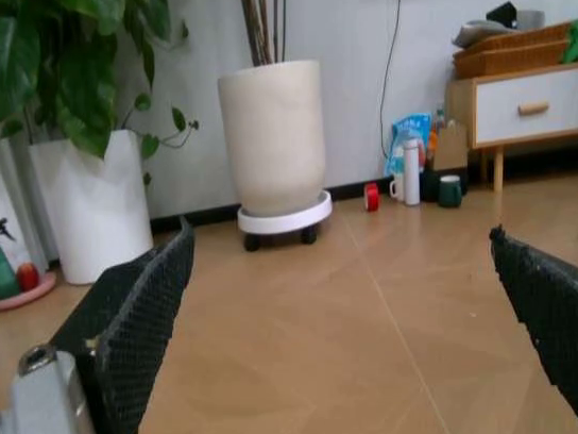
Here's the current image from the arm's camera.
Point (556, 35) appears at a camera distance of 1.42m.
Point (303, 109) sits 1.27m from the camera.
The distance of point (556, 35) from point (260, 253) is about 1.44m.
